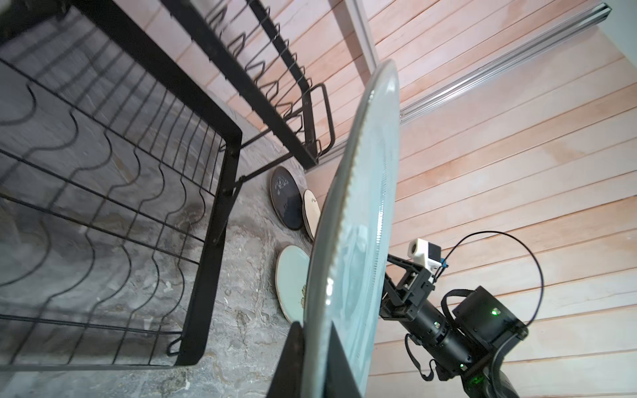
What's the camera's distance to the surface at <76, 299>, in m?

It's 0.234 meters away.

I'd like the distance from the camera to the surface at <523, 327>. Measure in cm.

About 29.7 centimeters.

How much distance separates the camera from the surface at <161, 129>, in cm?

About 39.1 centimeters.

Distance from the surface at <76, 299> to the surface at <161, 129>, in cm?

Around 26.7 centimeters.

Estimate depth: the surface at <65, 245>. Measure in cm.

Approximately 24.1 centimeters.

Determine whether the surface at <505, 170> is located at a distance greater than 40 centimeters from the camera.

yes

